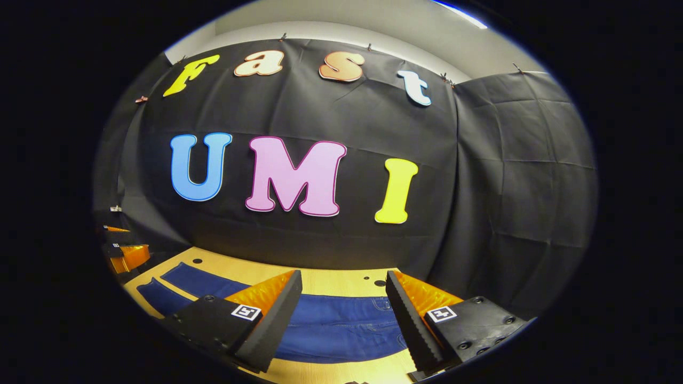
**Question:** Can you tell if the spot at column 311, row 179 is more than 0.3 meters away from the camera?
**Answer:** Yes

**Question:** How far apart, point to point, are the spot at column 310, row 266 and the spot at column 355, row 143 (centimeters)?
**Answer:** Somewhere around 62.4 centimeters.

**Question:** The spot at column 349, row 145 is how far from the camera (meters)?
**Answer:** I'd say 0.642 meters.

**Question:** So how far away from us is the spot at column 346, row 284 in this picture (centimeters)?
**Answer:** The camera is 61.0 centimeters from the spot at column 346, row 284.

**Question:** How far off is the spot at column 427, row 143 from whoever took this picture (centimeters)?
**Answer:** 73.1 centimeters.

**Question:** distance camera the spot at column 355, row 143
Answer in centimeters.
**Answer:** The camera is 64.7 centimeters from the spot at column 355, row 143.

